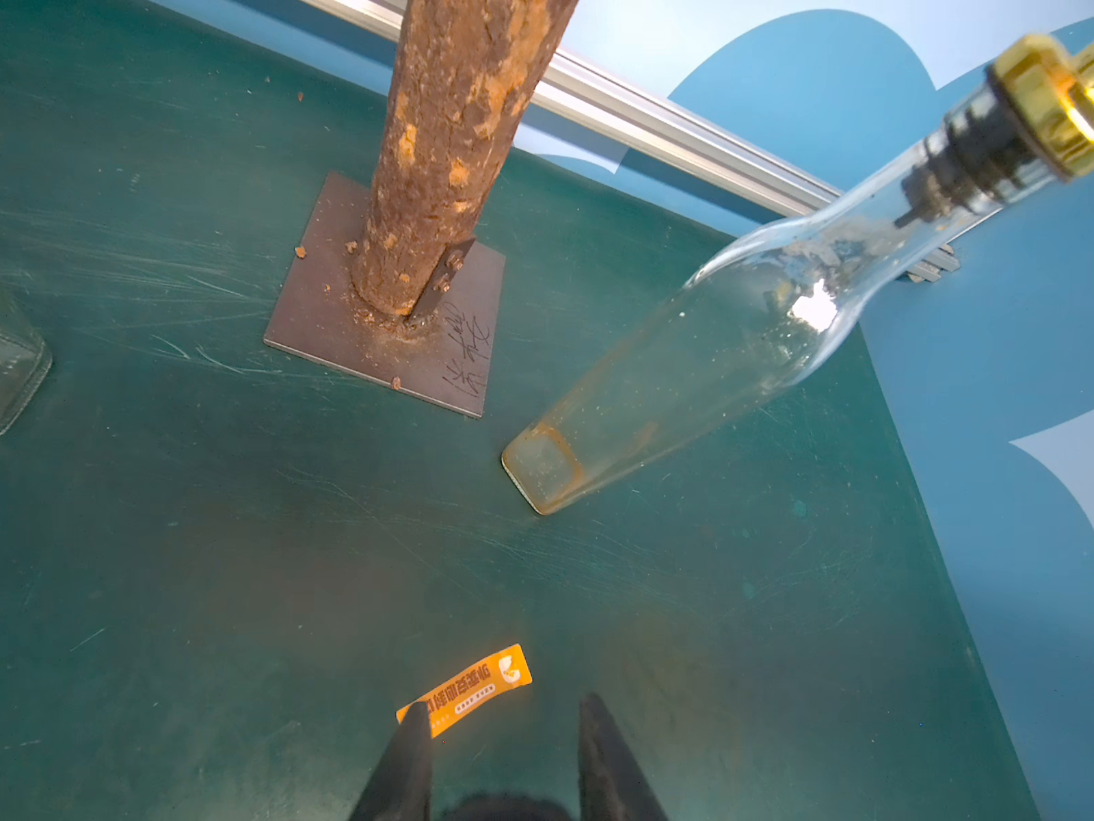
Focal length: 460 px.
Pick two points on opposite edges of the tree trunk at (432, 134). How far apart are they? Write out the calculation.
Actual span: about 5.2 cm
Endpoints: (388, 115), (502, 166)
Span in the image = sqrt((502 - 388)^2 + (166 - 115)^2) = 125 px
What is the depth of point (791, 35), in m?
0.386
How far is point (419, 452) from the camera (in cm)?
29.0
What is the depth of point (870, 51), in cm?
40.1
